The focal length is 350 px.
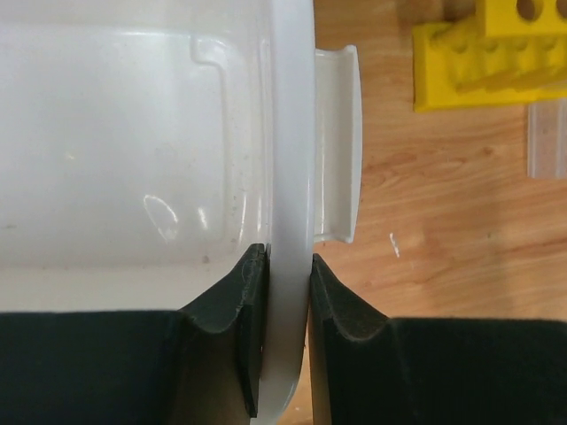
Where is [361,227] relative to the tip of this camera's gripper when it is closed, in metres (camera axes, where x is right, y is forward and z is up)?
(0.072, 0.188, 0.007)

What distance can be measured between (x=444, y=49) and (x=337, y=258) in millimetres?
216

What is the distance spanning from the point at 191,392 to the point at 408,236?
33.1 centimetres

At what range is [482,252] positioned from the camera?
1.199ft

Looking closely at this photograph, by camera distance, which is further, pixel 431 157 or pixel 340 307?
pixel 431 157

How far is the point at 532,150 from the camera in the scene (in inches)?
13.92

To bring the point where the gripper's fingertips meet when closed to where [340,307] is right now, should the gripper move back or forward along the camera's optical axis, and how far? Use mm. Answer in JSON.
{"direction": "back", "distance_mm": 63}

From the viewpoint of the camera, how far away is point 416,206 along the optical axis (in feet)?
1.132

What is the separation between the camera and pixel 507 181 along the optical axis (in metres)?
0.359

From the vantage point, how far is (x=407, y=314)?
360 mm

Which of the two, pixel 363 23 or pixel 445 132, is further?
pixel 445 132

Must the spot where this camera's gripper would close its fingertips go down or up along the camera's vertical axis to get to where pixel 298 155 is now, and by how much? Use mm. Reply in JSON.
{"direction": "up", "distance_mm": 37}

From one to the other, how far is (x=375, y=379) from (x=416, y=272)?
0.336 metres

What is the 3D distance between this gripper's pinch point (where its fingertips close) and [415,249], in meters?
0.240

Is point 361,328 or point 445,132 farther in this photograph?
point 445,132

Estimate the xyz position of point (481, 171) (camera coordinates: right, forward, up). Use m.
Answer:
(0.197, 0.352, 0.045)

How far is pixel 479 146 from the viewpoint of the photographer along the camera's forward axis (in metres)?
0.348

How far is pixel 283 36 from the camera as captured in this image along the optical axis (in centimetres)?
10.5

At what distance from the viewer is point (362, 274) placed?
345 millimetres

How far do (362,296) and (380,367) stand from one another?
0.320 meters

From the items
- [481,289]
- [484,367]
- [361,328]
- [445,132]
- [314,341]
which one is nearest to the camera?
[484,367]

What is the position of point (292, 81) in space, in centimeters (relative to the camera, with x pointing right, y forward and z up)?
(0.1, 10.6, 4.1)

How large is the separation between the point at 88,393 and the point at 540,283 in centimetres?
46.9

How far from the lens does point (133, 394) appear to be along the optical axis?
0.030 meters

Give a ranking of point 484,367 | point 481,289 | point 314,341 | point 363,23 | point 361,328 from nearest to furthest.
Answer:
point 484,367 < point 361,328 < point 314,341 < point 363,23 < point 481,289

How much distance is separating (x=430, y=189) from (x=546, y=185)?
13.8cm

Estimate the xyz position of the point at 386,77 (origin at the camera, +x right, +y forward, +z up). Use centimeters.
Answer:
(9.1, 32.1, 12.9)
